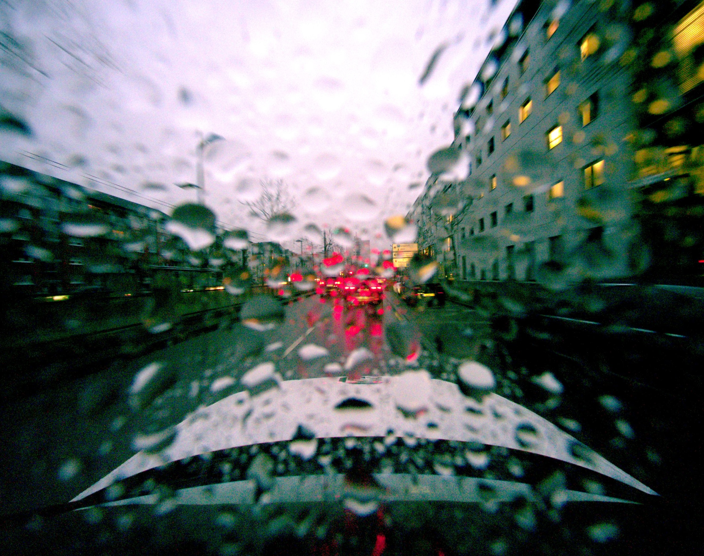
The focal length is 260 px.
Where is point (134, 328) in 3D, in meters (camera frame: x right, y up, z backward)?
(-5.50, -1.28, -6.52)

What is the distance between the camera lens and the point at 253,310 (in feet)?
37.4

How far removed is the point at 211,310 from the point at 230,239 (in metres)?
24.6

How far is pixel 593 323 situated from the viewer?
2.69 meters

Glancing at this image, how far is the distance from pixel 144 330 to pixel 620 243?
18998mm

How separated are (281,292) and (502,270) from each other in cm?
1933

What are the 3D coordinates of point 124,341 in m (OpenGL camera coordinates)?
(-5.11, -1.41, -5.79)

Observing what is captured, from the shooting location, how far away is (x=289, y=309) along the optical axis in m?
12.6

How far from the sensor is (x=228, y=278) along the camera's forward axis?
77.1m

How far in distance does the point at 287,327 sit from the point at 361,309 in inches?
159

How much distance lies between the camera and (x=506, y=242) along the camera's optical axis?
2292 centimetres

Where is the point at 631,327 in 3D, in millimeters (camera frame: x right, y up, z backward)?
(2444, -450, -2349)

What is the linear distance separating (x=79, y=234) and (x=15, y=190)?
4694 centimetres

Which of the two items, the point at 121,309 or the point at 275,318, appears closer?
the point at 121,309

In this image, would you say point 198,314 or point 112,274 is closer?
point 198,314

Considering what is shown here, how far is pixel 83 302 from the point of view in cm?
519

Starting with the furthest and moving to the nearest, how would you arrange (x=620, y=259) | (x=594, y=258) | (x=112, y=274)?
1. (x=112, y=274)
2. (x=594, y=258)
3. (x=620, y=259)

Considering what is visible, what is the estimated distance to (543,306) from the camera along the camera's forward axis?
136 inches

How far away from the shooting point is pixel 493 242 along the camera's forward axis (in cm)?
2539

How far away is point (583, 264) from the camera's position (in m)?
14.8

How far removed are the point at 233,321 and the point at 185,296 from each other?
6.42ft

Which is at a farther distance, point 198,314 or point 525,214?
point 525,214

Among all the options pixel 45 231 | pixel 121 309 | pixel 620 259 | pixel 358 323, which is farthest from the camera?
pixel 45 231
